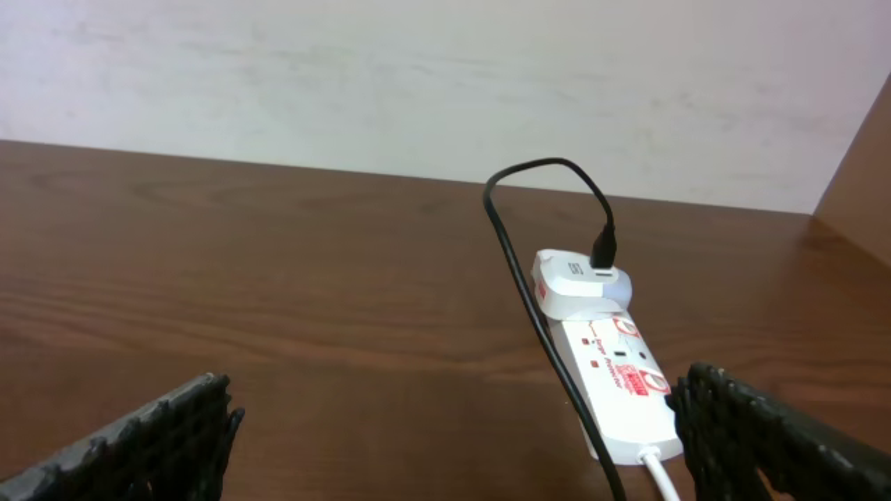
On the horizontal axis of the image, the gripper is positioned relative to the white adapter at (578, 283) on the left.
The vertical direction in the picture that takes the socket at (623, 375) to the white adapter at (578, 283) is up.
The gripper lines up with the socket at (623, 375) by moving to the right.
